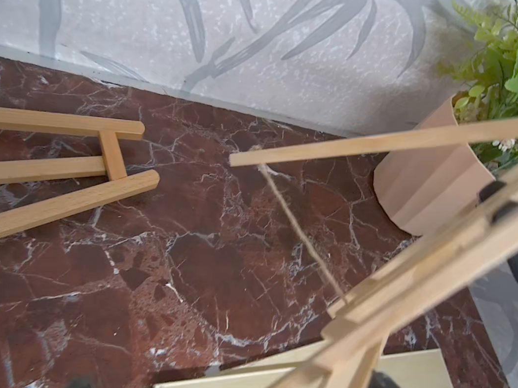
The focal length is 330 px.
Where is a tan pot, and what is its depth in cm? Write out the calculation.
Position in the image: (426, 182)
Edges: (384, 210), (472, 151)
Size in the image = sqrt((472 - 384)^2 + (210 - 151)^2) = 106 px
Real size: about 17.1 cm
Distance = focal length * real size / size in the image = 330 * 17.1 / 106 = 53.2 cm
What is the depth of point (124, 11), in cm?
43.3
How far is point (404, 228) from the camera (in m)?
0.62
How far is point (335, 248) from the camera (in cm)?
53.3
